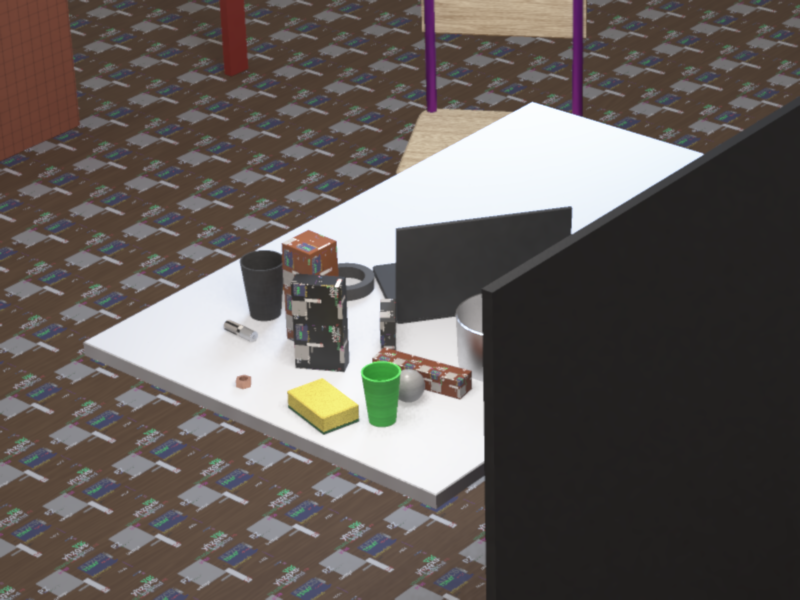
distance from camera to the spot at pixel 167,319	4.35 metres.
camera range to the box at 431,373	4.08 metres.
camera depth of the cup at 263,283	4.29 metres.
range to the laptop at 463,258	4.25 metres.
nearer item, the spot at pixel 520,259 vs the spot at pixel 118,135	The spot at pixel 520,259.
depth at the spot at pixel 133,162	7.06 metres.
